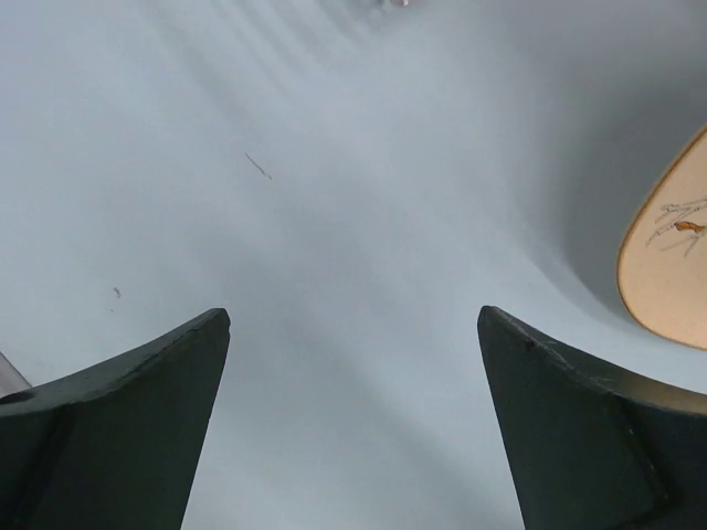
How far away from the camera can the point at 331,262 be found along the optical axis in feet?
0.947

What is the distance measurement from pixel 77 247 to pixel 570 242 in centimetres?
33.9

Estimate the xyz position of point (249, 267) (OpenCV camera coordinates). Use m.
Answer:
(-0.074, -0.001, 0.295)

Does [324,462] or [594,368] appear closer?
[594,368]

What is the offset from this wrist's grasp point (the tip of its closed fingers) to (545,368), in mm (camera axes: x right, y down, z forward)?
(42, 4, -57)

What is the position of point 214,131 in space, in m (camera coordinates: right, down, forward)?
(-0.096, -0.092, 0.291)

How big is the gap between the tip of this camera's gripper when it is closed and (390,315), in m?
0.140

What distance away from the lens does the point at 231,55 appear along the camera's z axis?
28.5 cm

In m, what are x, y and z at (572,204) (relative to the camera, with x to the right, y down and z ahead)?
(0.135, -0.040, 0.268)

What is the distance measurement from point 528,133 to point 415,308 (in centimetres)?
13.1

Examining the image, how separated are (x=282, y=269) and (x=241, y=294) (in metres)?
0.034

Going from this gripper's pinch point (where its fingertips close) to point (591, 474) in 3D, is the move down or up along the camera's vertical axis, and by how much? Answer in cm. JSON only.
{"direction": "down", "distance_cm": 1.8}

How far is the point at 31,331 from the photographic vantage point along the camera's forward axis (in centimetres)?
31.9

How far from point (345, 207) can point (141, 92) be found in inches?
6.39

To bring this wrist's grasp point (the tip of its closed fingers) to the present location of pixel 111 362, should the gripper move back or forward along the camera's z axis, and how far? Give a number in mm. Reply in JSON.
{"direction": "back", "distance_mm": 49}

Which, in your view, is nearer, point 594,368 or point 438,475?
point 594,368

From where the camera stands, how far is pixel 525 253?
0.898ft

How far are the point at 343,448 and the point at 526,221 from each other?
7.70 inches

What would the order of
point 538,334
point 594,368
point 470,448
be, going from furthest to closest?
1. point 470,448
2. point 538,334
3. point 594,368

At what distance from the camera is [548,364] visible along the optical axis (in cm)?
9.1

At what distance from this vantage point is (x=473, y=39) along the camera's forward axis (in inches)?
10.52

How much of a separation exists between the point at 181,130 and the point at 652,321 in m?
0.320

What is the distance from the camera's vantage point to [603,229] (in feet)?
0.877

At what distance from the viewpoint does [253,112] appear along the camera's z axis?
28.7 cm

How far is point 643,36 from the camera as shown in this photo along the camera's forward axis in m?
0.256

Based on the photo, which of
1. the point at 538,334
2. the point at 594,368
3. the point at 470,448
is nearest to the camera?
the point at 594,368
